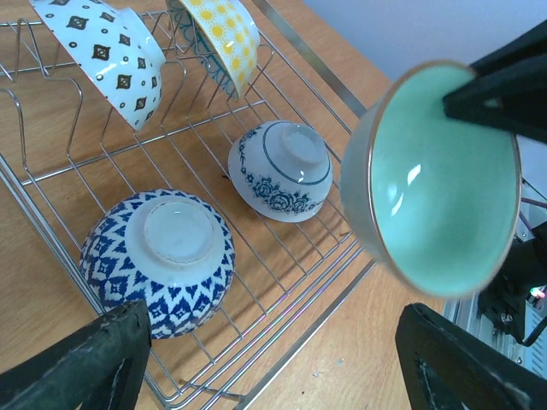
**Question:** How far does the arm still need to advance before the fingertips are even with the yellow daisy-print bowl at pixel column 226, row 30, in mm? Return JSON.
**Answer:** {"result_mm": 269}

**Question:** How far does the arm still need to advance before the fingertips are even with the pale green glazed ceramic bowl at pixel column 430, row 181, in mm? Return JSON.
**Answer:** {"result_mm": 125}

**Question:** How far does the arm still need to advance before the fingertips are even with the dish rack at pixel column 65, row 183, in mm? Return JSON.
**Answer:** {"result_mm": 195}

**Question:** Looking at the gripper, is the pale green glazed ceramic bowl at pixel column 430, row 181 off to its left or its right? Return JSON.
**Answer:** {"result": "right"}

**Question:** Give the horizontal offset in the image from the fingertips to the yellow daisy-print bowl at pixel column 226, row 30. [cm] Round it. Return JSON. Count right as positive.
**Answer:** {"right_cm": -4}

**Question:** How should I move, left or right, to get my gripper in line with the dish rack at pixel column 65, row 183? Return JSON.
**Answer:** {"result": "left"}

